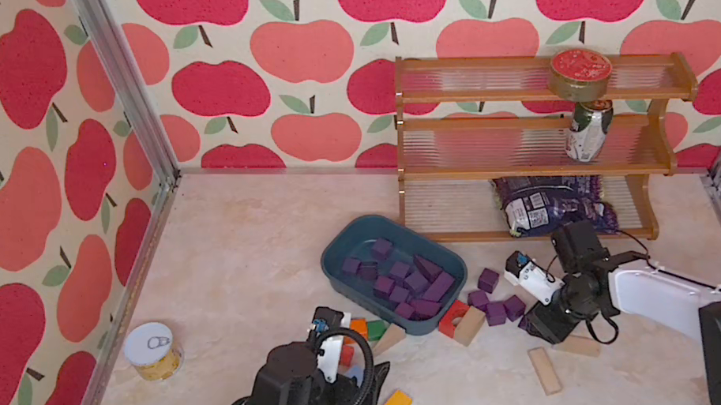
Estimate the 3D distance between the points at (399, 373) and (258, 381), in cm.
35.7
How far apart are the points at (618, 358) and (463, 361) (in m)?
0.262
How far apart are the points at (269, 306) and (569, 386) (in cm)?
52.8
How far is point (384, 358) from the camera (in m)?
0.963
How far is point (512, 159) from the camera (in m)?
1.253
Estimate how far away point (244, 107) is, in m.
1.150
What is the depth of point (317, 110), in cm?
115.4
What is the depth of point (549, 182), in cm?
113.2
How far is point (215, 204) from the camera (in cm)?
118.2
